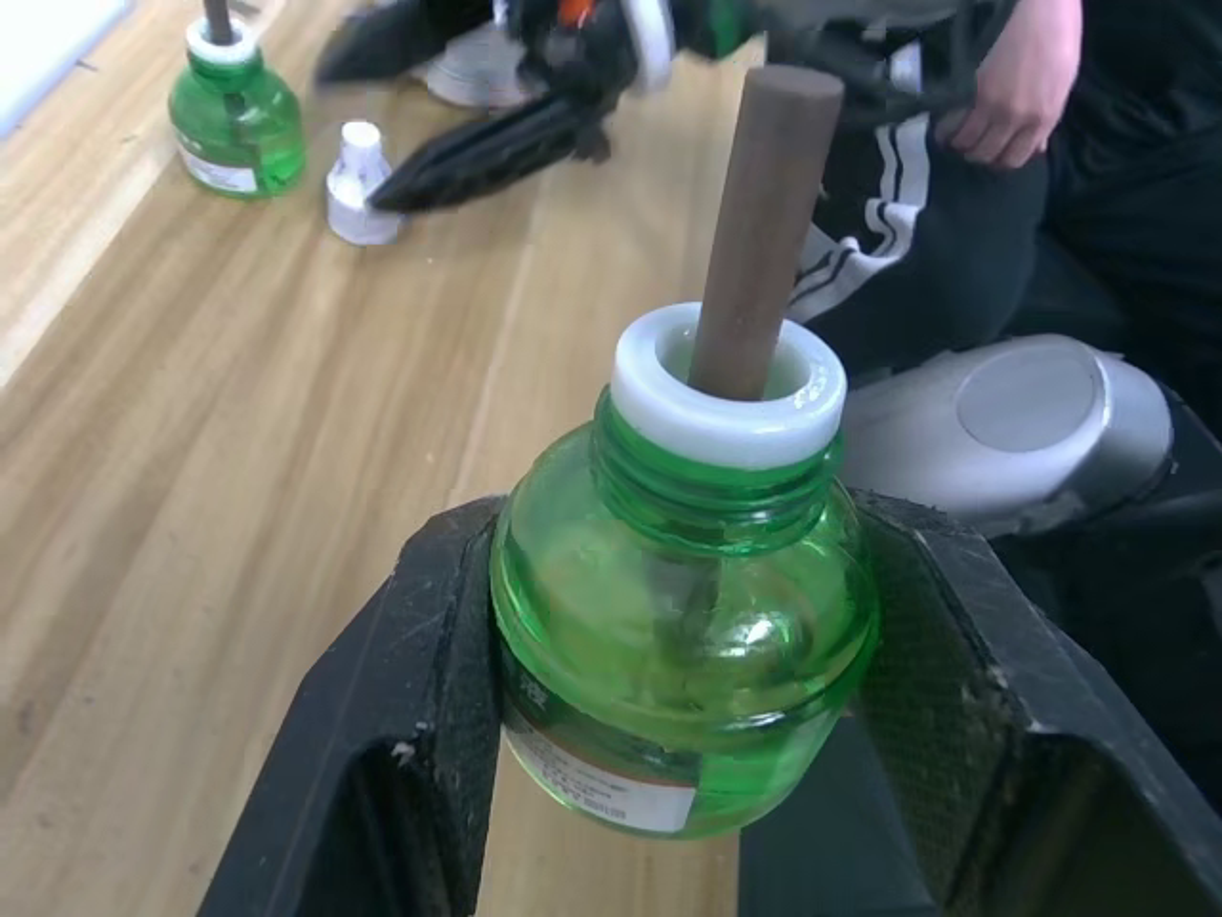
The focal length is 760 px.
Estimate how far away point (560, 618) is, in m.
0.07
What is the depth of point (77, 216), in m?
0.27
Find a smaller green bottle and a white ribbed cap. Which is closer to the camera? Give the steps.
Smaller green bottle: pixel (235, 115), depth ≈ 25.6 cm
White ribbed cap: pixel (778, 430), depth ≈ 6.3 cm
Compare the depths: 6.3 < 25.6
Closer: white ribbed cap
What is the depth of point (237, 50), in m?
0.24
